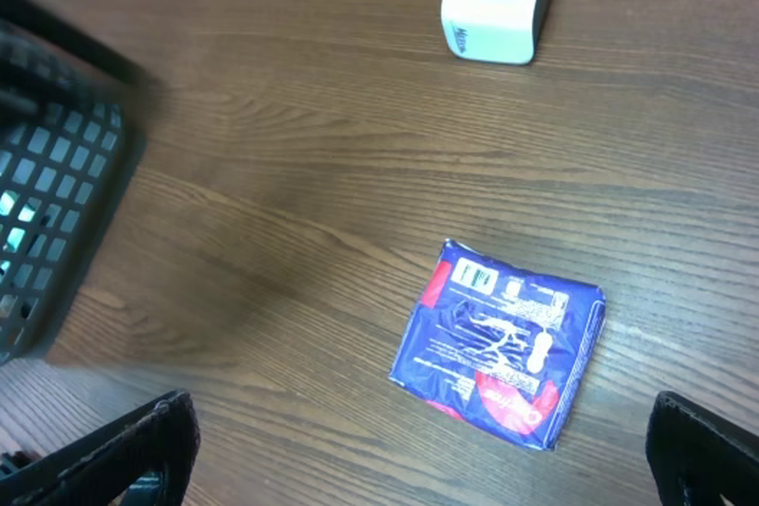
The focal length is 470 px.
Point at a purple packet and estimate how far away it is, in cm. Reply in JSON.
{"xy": [505, 325], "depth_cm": 33.5}
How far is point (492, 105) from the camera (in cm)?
45.7
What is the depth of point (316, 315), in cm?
46.0
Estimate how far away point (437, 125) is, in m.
0.472
